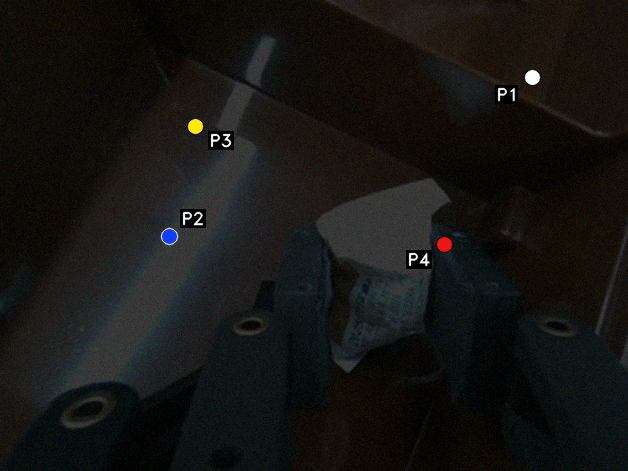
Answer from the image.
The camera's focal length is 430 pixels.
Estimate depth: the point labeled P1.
136 millimeters
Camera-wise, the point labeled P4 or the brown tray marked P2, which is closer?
the point labeled P4
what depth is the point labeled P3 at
127 millimeters
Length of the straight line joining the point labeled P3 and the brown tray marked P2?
33 millimeters
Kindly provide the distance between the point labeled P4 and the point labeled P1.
87 millimeters
